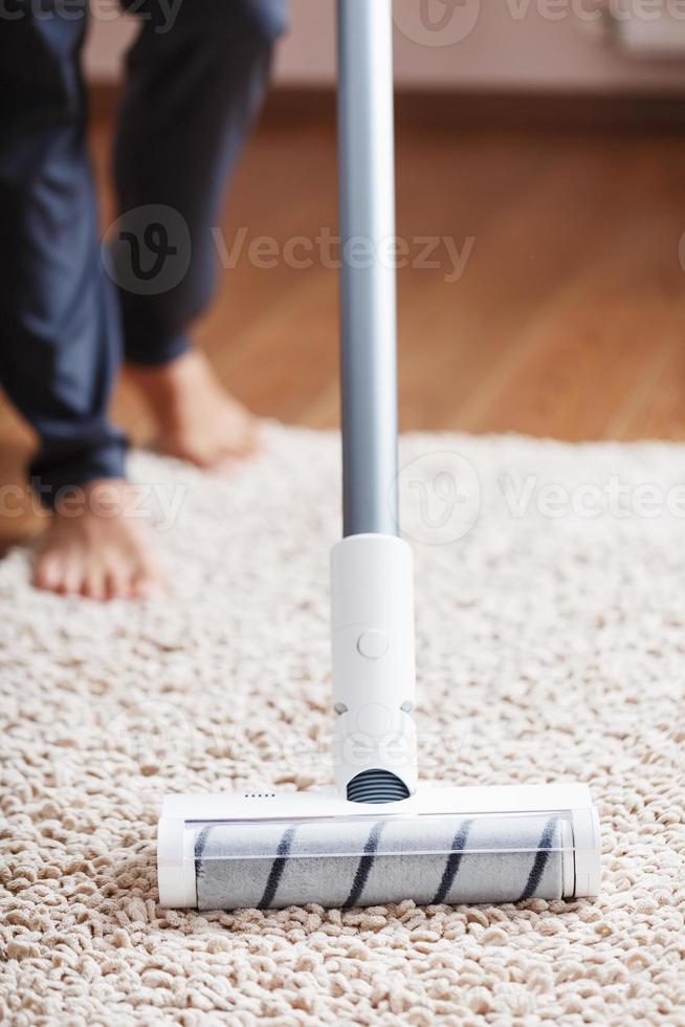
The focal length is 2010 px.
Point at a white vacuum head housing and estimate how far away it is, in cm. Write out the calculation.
Pixel: (377, 847)
Edges: (157, 853), (597, 840)
Apparent span = sqrt((597 - 157)**2 + (853 - 840)**2) = 440 px
True span ~ 24.8 cm
Distance from the camera = focal length * true span / apparent span = 2010 * 24.8 / 440 = 113.3 cm
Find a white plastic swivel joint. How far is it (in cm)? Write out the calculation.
Pixel: (373, 662)
Edges: (371, 534), (377, 799)
Apparent span = sqrt((377 - 371)**2 + (799 - 534)**2) = 265 px
True span ~ 15.1 cm
Distance from the camera = focal length * true span / apparent span = 2010 * 15.1 / 265 = 114.5 cm
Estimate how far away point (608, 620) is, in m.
1.442
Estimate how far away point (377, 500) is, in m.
1.195
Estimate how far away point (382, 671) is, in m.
1.151
